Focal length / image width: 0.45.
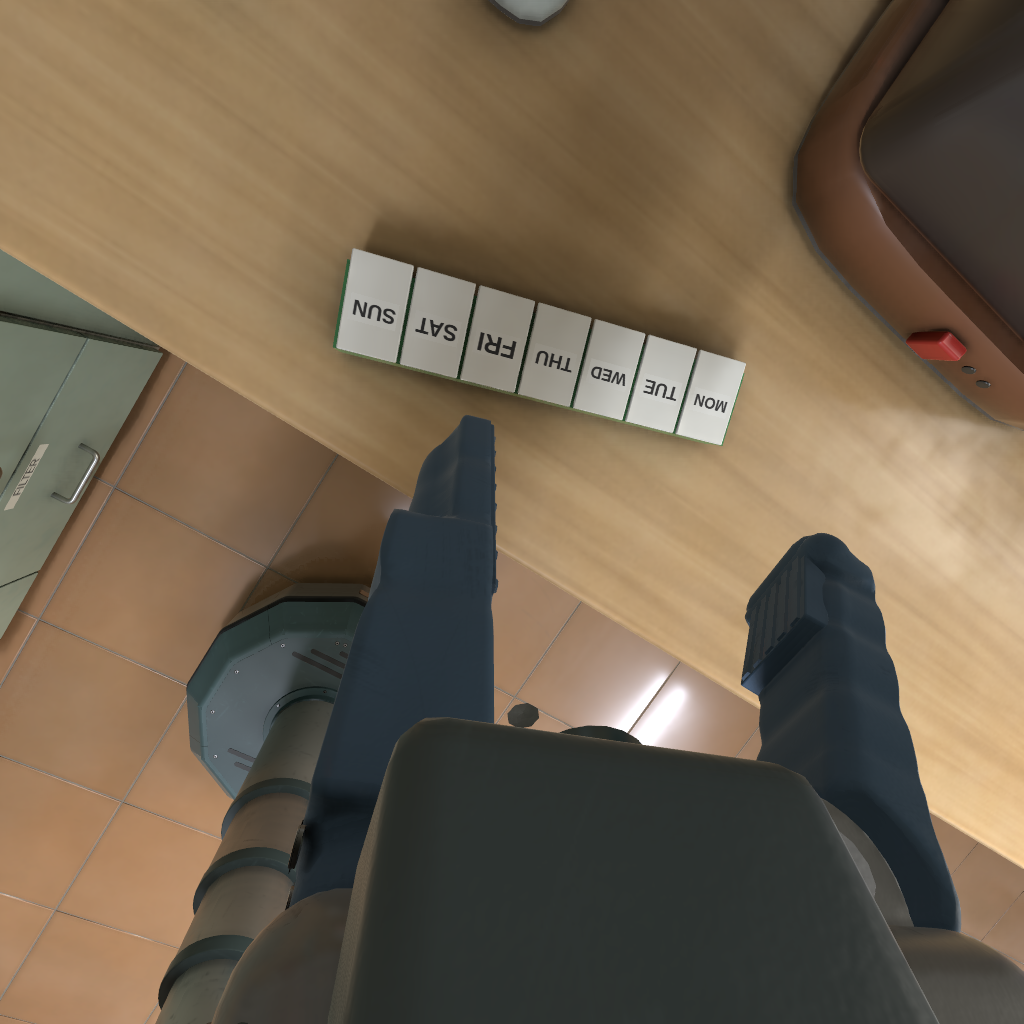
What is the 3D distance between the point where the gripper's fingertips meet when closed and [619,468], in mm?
158

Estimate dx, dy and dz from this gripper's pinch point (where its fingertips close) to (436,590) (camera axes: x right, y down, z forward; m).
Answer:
(-0.003, 0.026, -0.071)

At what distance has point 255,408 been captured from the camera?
1.042 meters

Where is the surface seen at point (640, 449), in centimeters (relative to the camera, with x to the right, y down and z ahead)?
(7.6, -3.7, 28.9)

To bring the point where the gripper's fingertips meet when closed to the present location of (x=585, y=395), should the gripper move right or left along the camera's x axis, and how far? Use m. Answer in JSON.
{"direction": "right", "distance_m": 0.047}

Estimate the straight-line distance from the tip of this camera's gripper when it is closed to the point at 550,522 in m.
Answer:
0.145

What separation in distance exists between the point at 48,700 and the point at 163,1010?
910 millimetres

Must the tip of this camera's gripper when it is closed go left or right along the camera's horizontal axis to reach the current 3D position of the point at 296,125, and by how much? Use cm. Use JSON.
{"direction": "left", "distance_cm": 9.2}

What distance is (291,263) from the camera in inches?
9.52

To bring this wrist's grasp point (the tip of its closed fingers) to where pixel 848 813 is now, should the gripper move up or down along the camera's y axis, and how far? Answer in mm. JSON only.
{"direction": "down", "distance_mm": 60}

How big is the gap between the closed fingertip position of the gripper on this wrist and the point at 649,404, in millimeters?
143

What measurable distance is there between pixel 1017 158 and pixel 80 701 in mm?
1596

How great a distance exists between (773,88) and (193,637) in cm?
132.5

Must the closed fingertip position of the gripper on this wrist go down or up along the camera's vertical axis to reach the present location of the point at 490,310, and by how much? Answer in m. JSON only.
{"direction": "up", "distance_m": 0.084}

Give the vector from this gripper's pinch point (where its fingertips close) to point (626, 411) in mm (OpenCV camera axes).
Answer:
(70, -40, 110)

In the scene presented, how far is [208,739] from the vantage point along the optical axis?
0.968 meters

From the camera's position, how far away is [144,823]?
119.5 centimetres

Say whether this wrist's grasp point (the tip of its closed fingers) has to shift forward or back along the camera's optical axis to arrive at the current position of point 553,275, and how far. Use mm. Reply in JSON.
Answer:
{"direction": "forward", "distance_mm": 112}

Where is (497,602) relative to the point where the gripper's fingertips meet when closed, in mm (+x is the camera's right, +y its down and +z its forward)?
(-27, 238, 1067)

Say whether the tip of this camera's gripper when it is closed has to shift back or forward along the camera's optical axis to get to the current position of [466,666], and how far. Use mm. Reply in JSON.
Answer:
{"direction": "back", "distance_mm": 82}
